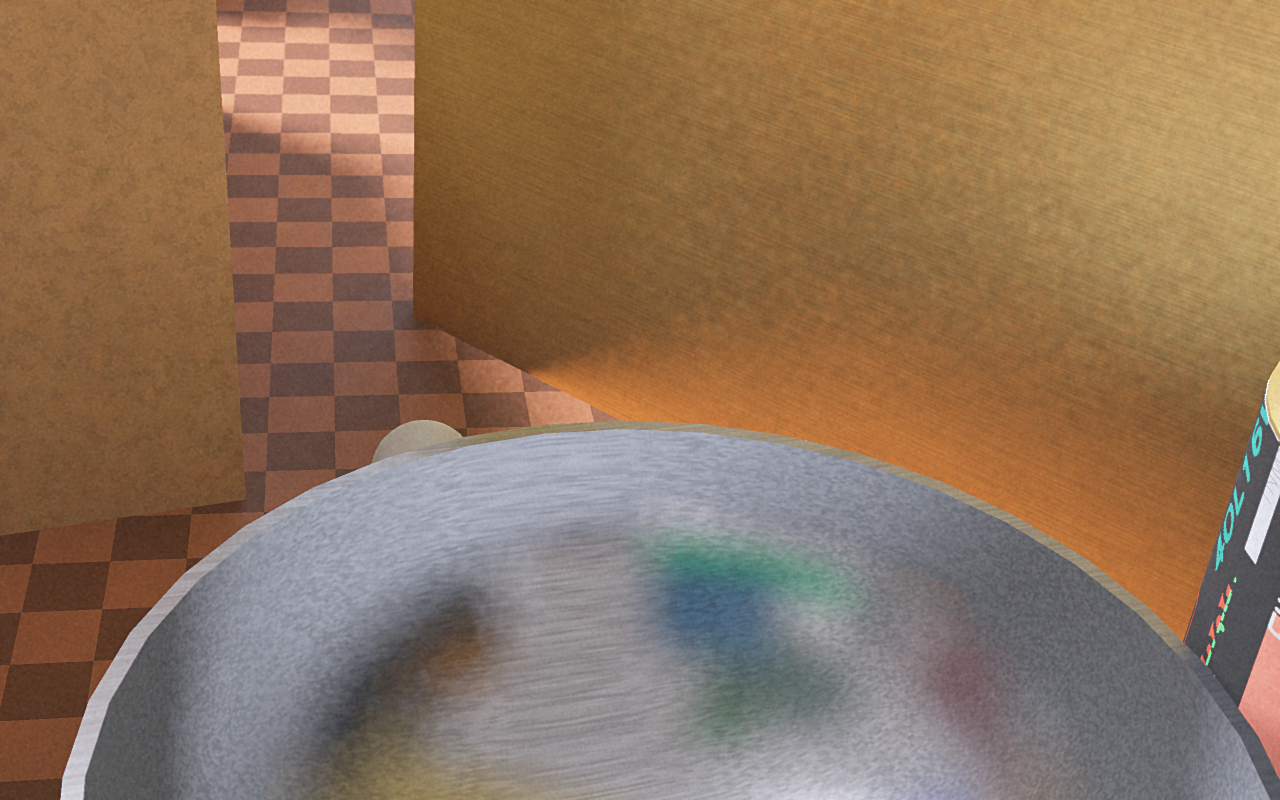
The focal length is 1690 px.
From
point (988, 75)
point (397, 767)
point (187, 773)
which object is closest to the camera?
point (187, 773)

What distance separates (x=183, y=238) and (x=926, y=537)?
16.7cm

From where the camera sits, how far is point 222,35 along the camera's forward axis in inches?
25.22

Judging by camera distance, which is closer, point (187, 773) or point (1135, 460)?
point (187, 773)

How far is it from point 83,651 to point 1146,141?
236 millimetres

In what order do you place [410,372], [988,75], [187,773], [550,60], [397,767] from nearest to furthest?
[187,773] < [397,767] < [988,75] < [550,60] < [410,372]

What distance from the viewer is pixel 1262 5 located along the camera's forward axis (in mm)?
295

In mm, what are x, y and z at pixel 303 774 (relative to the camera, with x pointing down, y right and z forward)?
(65, -58, 293)

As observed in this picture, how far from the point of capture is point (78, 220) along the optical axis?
1.137 feet

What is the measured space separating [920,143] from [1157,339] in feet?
0.205

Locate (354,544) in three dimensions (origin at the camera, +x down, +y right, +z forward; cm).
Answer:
(2.6, -5.2, 30.5)

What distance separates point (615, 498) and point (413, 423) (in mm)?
78

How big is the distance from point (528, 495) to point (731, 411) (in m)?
0.101

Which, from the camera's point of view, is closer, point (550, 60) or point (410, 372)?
point (550, 60)

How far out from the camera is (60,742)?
0.328 meters

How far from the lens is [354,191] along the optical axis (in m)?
0.538

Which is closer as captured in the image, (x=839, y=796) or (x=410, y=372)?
(x=839, y=796)

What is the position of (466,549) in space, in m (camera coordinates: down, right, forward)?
(0.028, -0.033, 0.319)

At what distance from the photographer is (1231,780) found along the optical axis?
263 mm

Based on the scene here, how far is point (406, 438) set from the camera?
0.383m

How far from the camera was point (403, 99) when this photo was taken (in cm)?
60.3

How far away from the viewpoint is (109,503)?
0.385 meters

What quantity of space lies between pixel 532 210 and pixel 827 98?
9.8cm
